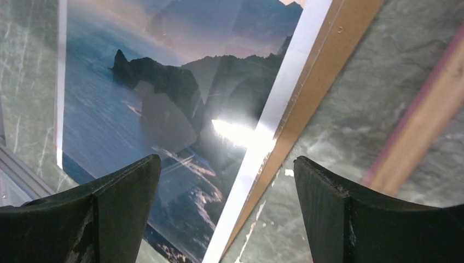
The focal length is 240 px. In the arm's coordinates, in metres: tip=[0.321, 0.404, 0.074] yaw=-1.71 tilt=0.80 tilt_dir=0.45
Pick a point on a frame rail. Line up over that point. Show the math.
Frame rail: at (432, 120)
Spot straight below the gripper: (263, 139)
Error right in the picture: about 0.109 m
Error up in the picture: about 0.024 m
Picture right, in the arm's axes = (cos(yaw), sin(yaw)) = (cos(-1.71), sin(-1.71)) = (-0.139, -0.990)
Picture up, in the arm's axes = (-sin(yaw), cos(yaw)) = (0.990, -0.139)
Move = error right * picture right + error up * picture up = 0.109 * (-0.139, -0.990) + 0.024 * (0.990, -0.139) = (0.009, -0.111) m
New position = tip + move = (0.321, 0.404) + (0.009, -0.111) = (0.330, 0.293) m
Distance to move = sqrt(0.009^2 + (-0.111)^2) = 0.111 m
Already lined up (within 0.02 m)? 0.111 >= 0.02, so no
